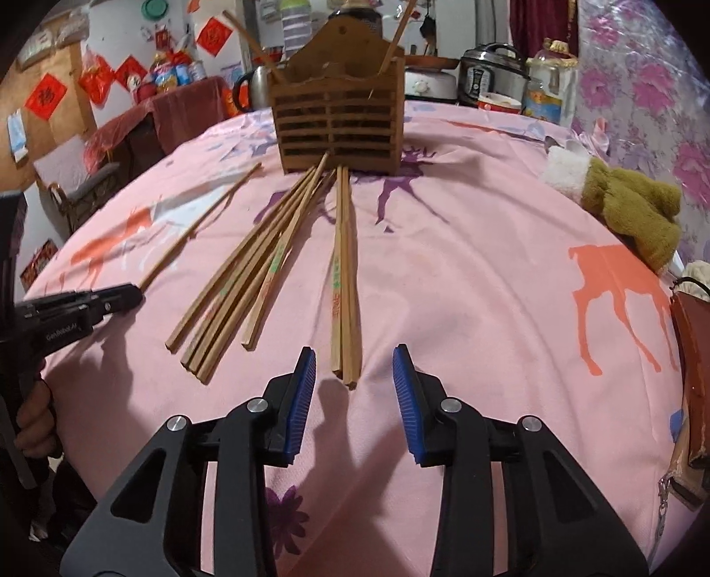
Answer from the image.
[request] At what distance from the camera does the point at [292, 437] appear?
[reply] Approximately 7 centimetres.
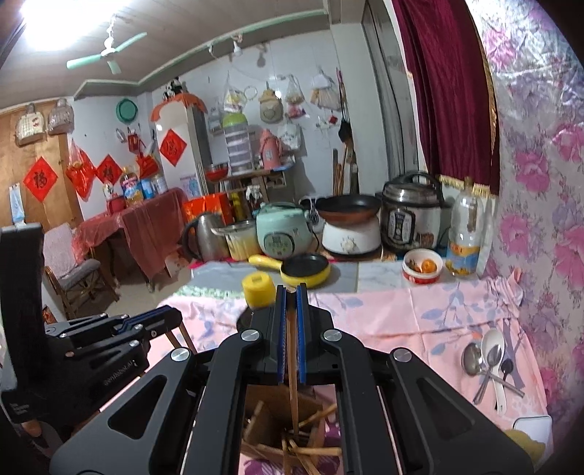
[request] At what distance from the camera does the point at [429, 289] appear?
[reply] Approximately 48 centimetres.
